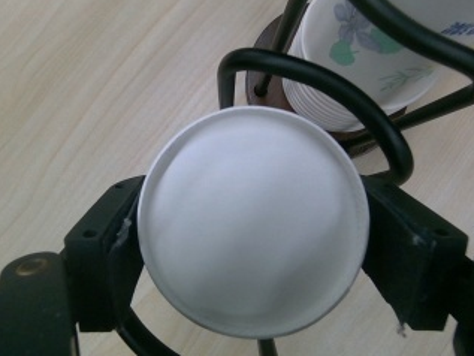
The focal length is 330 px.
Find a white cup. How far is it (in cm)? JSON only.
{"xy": [251, 213], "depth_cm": 7.4}
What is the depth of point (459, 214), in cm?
21.5
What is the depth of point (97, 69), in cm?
22.3
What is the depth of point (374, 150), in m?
0.219
